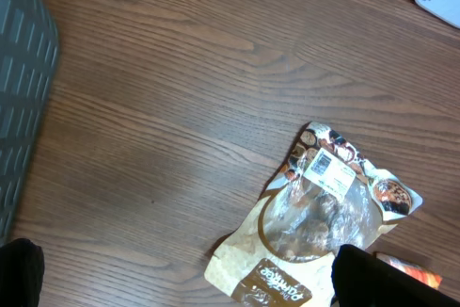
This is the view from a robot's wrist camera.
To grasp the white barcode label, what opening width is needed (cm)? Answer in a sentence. A gripper closing on the white barcode label needs an opening of about 4.8 cm.
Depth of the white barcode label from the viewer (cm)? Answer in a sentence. The distance from the camera to the white barcode label is 34.6 cm.
